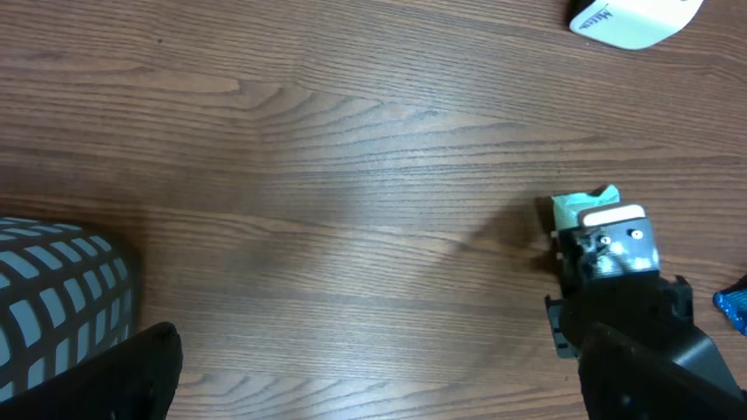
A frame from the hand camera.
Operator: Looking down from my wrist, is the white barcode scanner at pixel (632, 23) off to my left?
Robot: No
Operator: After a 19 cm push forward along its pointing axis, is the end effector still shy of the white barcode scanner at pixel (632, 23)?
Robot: Yes
